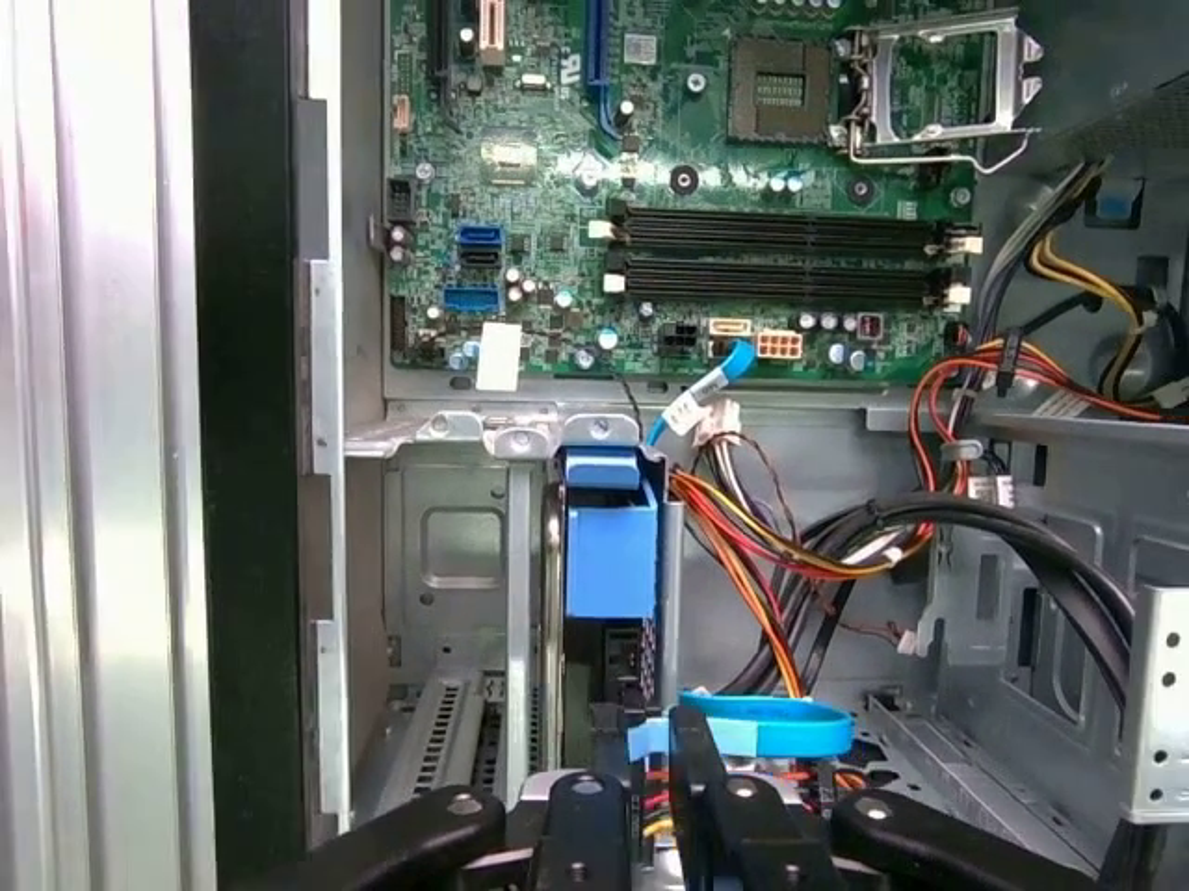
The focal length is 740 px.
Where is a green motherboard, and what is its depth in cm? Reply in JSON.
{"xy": [621, 180], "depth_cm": 30.1}
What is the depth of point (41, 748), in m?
0.327
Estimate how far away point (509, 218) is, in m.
0.301
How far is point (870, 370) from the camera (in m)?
0.318
